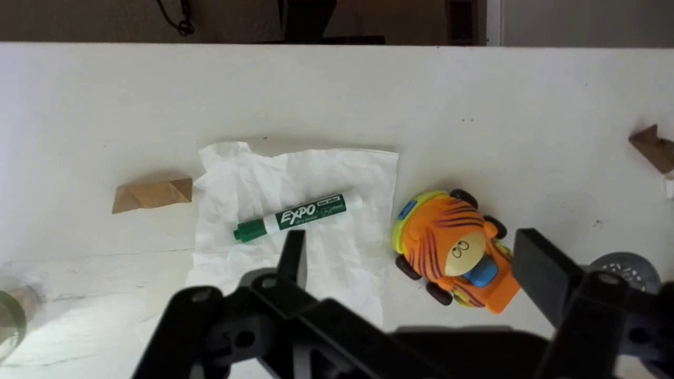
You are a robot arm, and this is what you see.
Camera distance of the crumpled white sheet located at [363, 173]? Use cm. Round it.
Approx. 37 cm
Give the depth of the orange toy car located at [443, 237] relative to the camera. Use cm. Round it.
Approx. 33 cm
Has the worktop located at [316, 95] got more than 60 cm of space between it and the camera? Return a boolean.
False
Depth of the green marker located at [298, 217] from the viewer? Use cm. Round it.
Approx. 35 cm
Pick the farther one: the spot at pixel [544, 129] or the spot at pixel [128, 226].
The spot at pixel [544, 129]
